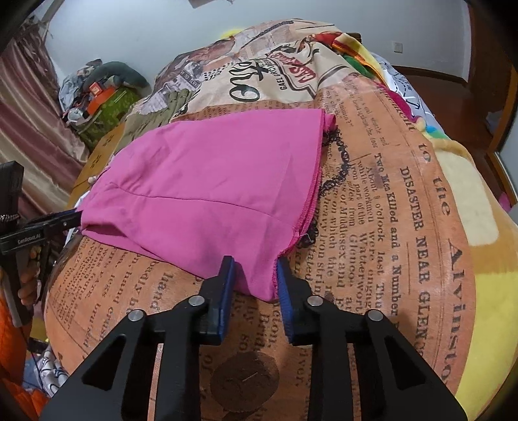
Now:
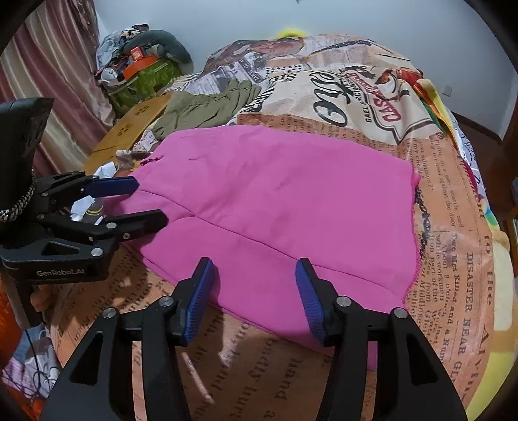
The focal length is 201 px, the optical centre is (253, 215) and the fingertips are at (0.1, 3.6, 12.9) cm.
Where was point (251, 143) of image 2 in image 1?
[166, 135]
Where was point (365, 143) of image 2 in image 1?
[279, 107]
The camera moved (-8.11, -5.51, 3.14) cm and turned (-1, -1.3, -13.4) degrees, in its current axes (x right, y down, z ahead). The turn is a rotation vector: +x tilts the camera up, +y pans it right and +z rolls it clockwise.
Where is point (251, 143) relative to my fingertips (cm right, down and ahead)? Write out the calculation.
Match in image 1: (166, 135)
Lens distortion: too large to triangulate
Depth ≈ 20.4 cm
Right of the camera ≈ -0.2 cm
Down from the camera ≈ -7.6 cm
From the fingertips = (right, down, depth) − fingertips = (-0.2, -7.6, 20.4) − (0.1, 3.6, 12.9) = (-0.3, -11.2, 7.5) cm
Would closing now pinch that exact spot? no
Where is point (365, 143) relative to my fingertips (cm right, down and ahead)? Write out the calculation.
Match in image 1: (279, 107)
Lens distortion: too large to triangulate
Depth ≈ 25.5 cm
Right of the camera ≈ 17.1 cm
Down from the camera ≈ -10.8 cm
From the fingertips = (right, down, depth) − fingertips = (17.1, -10.8, 25.5) − (0.1, 3.6, 12.9) = (17.0, -14.4, 12.6) cm
Would closing now pinch that exact spot? no
